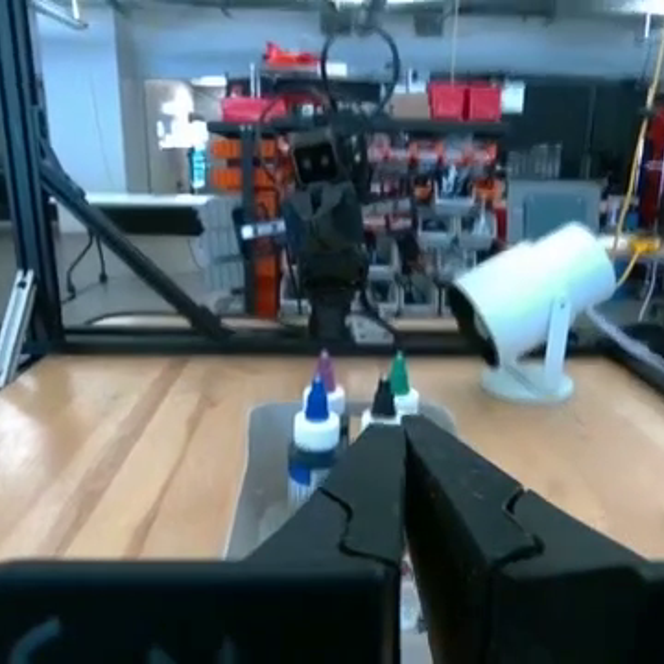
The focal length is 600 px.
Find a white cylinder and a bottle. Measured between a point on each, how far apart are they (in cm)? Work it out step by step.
White cylinder: at (554, 266), depth ~ 60.4 cm
Bottle: at (316, 423), depth ~ 35.5 cm
Difference across the image ~ 25.9 cm
Depth difference = 60.4 - 35.5 = 24.9 cm
Total distance = sqrt(difference across the image**2 + depth difference**2) = sqrt(25.9**2 + 24.9**2) = 35.9 cm
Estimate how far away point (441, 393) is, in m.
0.659
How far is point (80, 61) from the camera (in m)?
4.420
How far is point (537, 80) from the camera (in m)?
4.319
